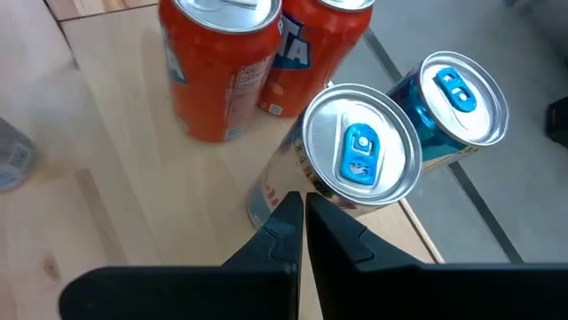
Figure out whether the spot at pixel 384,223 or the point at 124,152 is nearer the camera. The nearer one is the point at 124,152.
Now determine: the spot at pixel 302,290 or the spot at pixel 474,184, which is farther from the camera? I'd go with the spot at pixel 474,184.
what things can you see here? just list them drink cans, a wooden surface, a black gripper, grey floor
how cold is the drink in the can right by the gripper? i can't tell how cold it is from a photo.
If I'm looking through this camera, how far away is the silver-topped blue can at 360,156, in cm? It's roughly 10.9cm from the lens.
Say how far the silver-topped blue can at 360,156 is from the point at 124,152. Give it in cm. 18.4cm or so.
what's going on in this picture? a black gripper is reaching toward some drink cans standing on a light wooden surface.
